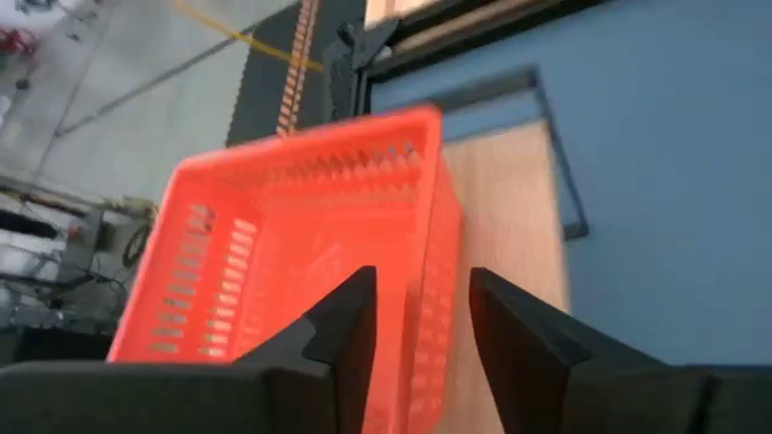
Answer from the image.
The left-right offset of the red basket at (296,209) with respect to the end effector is 2.4 inches left.
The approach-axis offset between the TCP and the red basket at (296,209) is 4.3 inches.
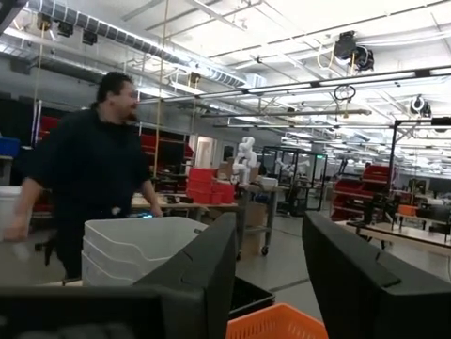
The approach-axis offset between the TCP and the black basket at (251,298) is 10.0 inches.
